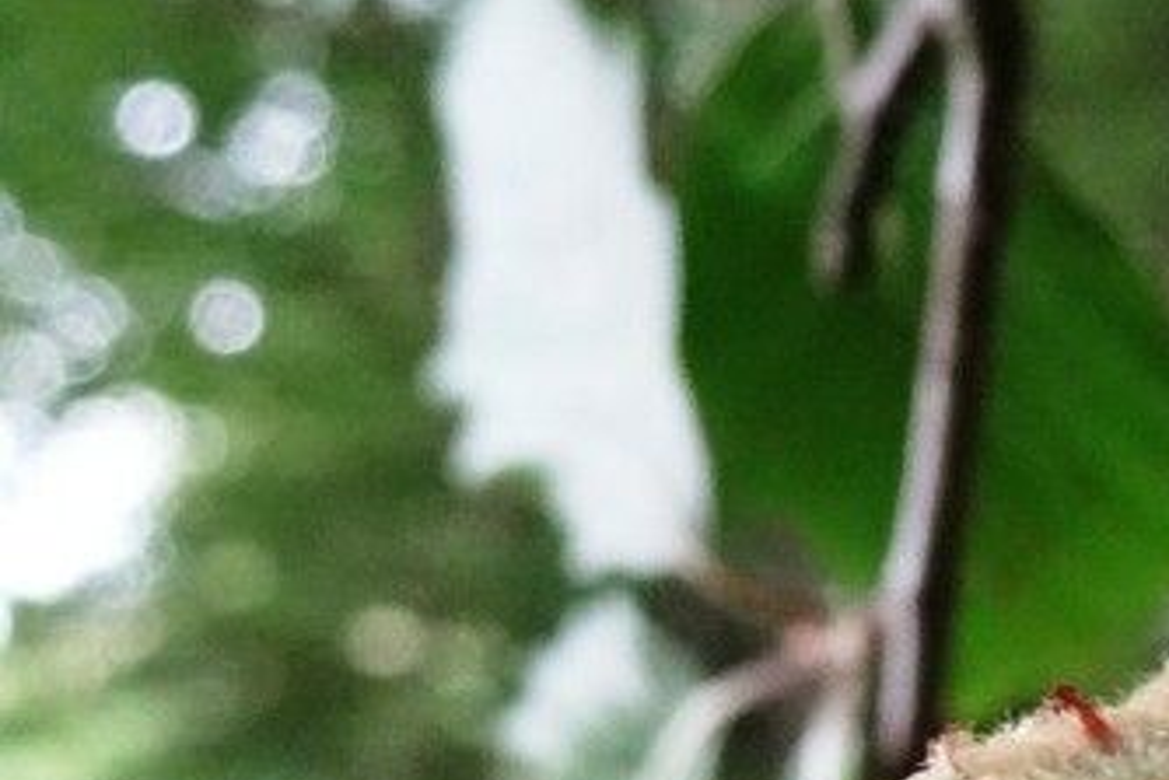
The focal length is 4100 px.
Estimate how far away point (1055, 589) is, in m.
0.17
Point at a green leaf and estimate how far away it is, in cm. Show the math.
Location: (852, 365)
Edge pixels: (698, 113), (1167, 617)
Size in the image = √((1167 − 698)² + (617 − 113)²) = 688 px
Actual size ≈ 2.8 cm
Depth = focal length × actual size ÷ size in the image = 4100 × 2.8 ÷ 688 = 16.7 cm
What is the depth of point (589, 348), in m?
0.17
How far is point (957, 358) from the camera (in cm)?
14.3
